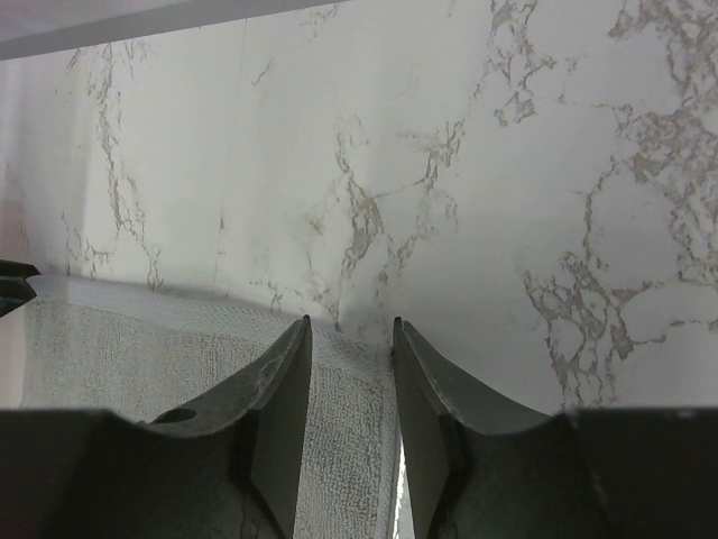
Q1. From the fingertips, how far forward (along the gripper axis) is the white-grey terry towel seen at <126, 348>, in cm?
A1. 3.6 centimetres

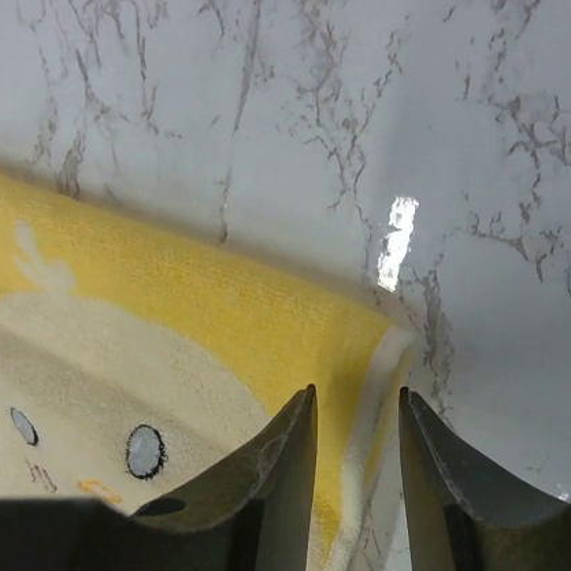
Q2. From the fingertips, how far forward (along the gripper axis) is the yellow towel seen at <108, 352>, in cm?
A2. 4.5 centimetres

